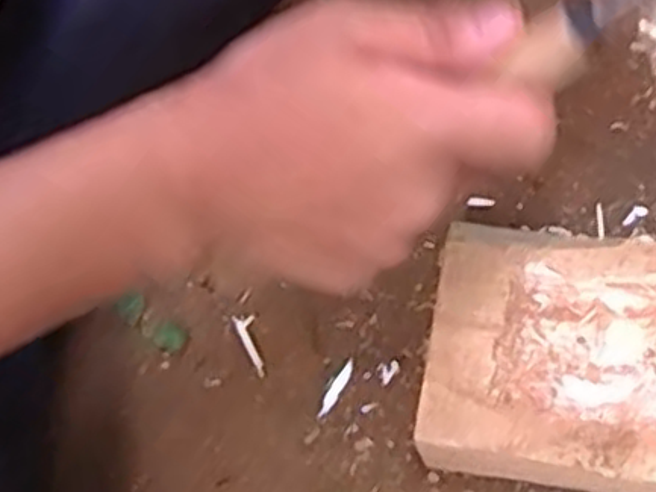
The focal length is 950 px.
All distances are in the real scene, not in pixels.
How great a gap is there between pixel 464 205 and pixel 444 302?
0.307 feet

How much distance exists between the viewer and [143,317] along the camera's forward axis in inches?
19.74

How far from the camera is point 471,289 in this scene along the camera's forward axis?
0.443 metres

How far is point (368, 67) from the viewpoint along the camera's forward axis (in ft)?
0.982

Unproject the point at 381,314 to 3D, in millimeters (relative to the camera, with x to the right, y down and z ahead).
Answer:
(29, 37, 508)

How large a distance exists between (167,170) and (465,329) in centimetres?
18.9

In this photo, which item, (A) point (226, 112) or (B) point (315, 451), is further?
(B) point (315, 451)

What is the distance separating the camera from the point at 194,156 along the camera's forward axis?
298 millimetres

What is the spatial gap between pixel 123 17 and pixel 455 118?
152 millimetres

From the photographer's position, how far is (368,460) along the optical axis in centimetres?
48.6

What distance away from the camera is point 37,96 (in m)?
0.389

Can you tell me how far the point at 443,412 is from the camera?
424 millimetres

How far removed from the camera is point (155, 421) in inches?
19.25

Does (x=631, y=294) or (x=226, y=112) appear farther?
(x=631, y=294)

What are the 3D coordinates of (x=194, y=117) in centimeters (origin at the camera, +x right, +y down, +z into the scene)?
(-4.0, -3.9, 30.1)

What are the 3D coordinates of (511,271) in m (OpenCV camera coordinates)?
(0.087, 0.012, 0.444)

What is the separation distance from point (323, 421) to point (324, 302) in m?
0.063

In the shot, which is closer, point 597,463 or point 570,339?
point 597,463

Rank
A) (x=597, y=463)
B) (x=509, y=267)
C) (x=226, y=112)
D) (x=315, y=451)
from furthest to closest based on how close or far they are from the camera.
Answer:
(x=315, y=451) > (x=509, y=267) > (x=597, y=463) > (x=226, y=112)

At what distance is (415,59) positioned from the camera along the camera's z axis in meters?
0.301

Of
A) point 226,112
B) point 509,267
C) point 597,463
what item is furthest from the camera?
point 509,267

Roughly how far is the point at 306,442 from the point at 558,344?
0.140 metres
